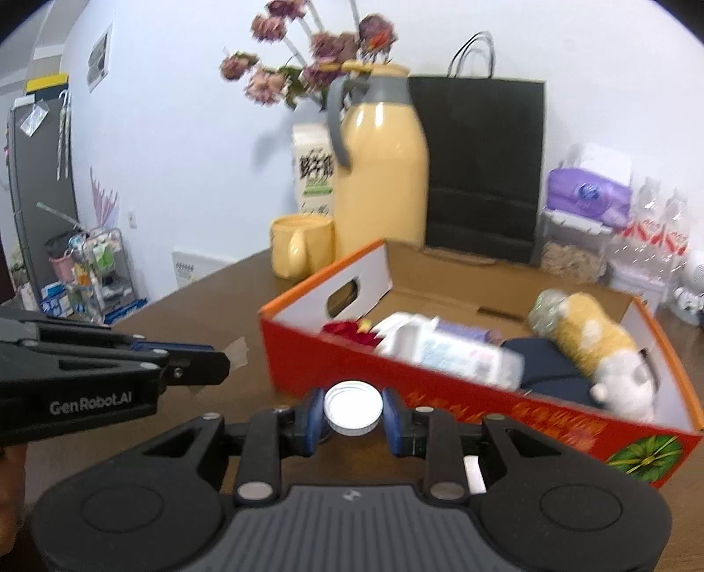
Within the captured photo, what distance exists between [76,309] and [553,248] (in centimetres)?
238.1

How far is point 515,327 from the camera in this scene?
0.345 metres

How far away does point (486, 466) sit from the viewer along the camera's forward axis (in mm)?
79

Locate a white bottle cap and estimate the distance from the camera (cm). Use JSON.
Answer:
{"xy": [353, 407], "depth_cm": 13.8}

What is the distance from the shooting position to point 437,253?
0.372 m

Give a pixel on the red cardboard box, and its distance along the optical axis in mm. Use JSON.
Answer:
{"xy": [440, 396], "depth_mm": 180}

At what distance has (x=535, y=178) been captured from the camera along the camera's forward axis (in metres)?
0.402

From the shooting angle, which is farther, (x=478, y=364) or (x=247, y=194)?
(x=247, y=194)

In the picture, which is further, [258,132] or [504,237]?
[258,132]

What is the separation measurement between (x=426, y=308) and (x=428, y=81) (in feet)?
1.254

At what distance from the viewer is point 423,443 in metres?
0.093

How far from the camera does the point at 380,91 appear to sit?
0.358m

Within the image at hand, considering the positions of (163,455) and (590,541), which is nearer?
(590,541)

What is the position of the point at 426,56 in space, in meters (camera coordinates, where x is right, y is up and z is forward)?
(0.142, 0.508, 0.474)

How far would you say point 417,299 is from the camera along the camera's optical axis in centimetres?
40.3

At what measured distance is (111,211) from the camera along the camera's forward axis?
134.8 centimetres

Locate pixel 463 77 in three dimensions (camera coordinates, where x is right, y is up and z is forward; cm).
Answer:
(17.5, 38.0, 39.3)

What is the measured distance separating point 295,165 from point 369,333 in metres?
0.395

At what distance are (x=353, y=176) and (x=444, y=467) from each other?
40.2 cm
